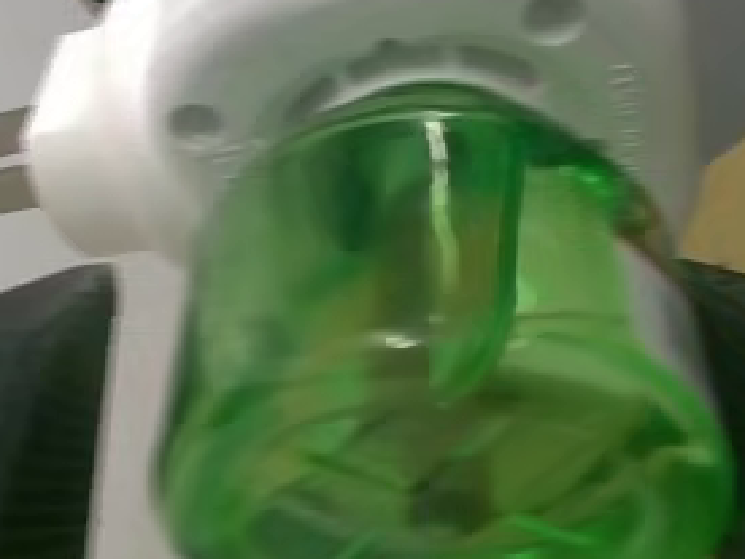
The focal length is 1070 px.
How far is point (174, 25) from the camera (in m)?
0.095
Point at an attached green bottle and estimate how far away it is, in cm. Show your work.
Location: (444, 384)
Opposite edges: (161, 485), (632, 305)
Apparent span = √((632 - 161)² + (485 - 305)²) = 504 px
True span ≈ 3.7 cm
Depth = focal length · true span / apparent span = 1070 · 3.7 / 504 = 7.9 cm
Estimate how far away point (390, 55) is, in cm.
9.3
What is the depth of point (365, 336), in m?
0.074
